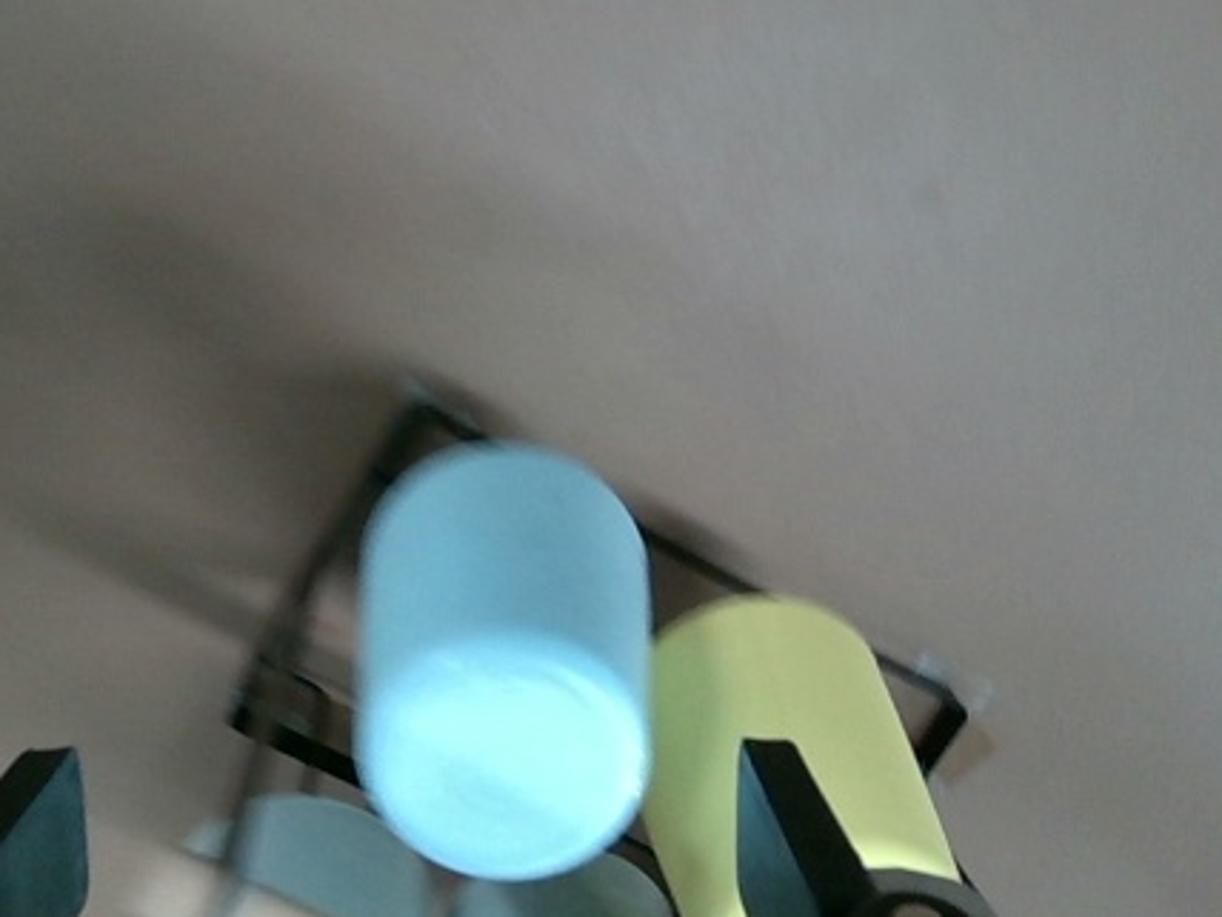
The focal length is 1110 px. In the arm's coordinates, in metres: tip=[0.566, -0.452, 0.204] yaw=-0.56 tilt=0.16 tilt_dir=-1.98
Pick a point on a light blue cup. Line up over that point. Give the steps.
Light blue cup: at (501, 661)
Spot straight below the gripper: (433, 463)
Error right in the image ≈ 0.015 m
Error up in the image ≈ -0.016 m
Image right, in the arm's axes = (cos(yaw), sin(yaw)) = (cos(-0.56), sin(-0.56)) = (0.847, -0.531)
Image up, in the arm's axes = (-sin(yaw), cos(yaw)) = (0.531, 0.847)
Move = error right × image right + error up × image up = 0.015 × (0.847, -0.531) + (-0.016) × (0.531, 0.847) = (0.004, -0.022) m
Goal = tip + move = (0.566, -0.452) + (0.004, -0.022) = (0.570, -0.474) m
Distance to move = √(0.004² + (-0.022)²) = 0.022 m
Lined up before the move (within 0.02 m)? 0.022 ≥ 0.02, so no
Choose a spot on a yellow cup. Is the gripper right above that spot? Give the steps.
Yellow cup: at (775, 669)
Spot straight below the gripper: (433, 463)
Error right in the image ≈ 0.087 m
Error up in the image ≈ -0.052 m
Image right, in the arm's axes = (cos(yaw), sin(yaw)) = (cos(-0.56), sin(-0.56)) = (0.847, -0.531)
Image up, in the arm's axes = (-sin(yaw), cos(yaw)) = (0.531, 0.847)
Move = error right × image right + error up × image up = 0.087 × (0.847, -0.531) + (-0.052) × (0.531, 0.847) = (0.046, -0.090) m
Goal = tip + move = (0.566, -0.452) + (0.046, -0.090) = (0.612, -0.542) m
Distance to move = √(0.046² + (-0.090)²) = 0.101 m
Lined up (within 0.02 m)? 0.101 ≥ 0.02, so no
